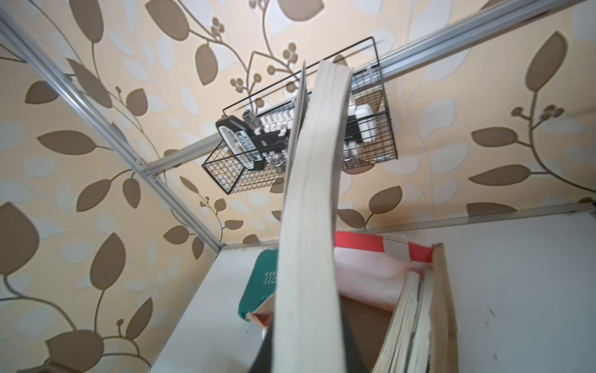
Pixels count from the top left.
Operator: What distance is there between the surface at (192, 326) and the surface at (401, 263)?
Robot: 71.3 centimeters
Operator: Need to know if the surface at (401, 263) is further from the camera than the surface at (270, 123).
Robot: nope
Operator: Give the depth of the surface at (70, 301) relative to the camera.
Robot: 56.7 centimeters
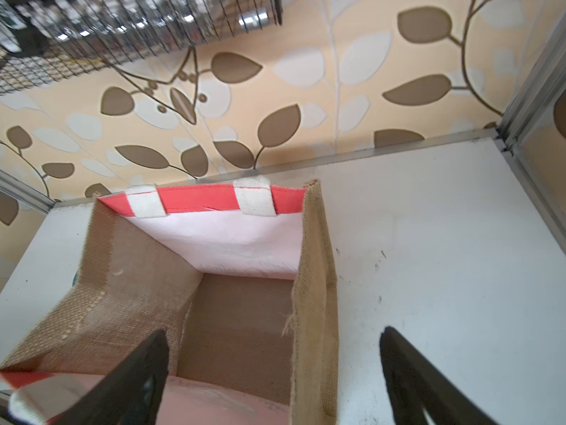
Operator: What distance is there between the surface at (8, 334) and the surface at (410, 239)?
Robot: 83.1 centimeters
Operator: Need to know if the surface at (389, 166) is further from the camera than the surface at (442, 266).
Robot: yep
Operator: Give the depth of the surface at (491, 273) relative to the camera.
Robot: 34.7 centimeters
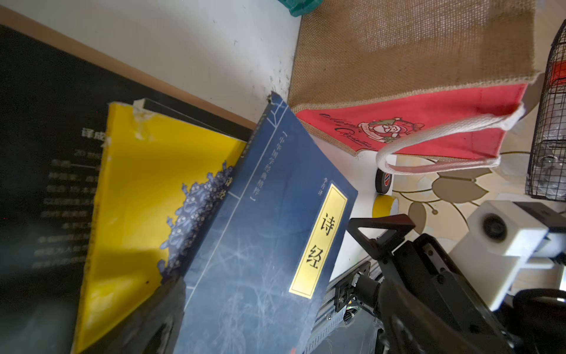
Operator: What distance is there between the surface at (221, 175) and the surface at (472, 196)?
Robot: 81.1 centimeters
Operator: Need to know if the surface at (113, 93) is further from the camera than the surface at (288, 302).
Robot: nope
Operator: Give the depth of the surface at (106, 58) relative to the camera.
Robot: 9.2 centimeters
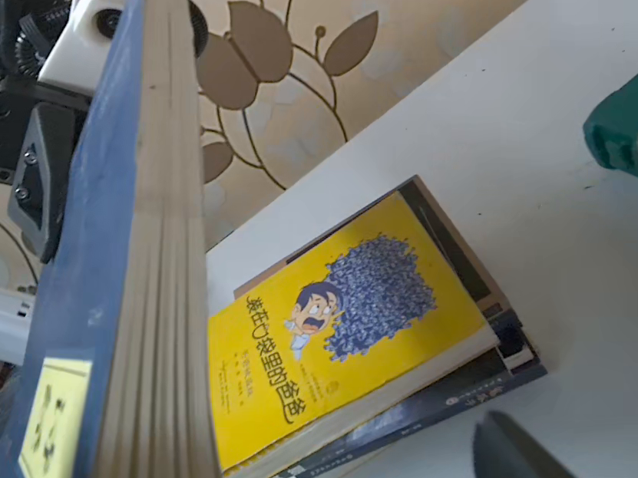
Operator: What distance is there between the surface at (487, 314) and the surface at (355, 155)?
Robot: 39.6 centimeters
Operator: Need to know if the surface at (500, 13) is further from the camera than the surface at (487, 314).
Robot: yep
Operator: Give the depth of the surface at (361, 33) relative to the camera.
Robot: 79.0 centimeters
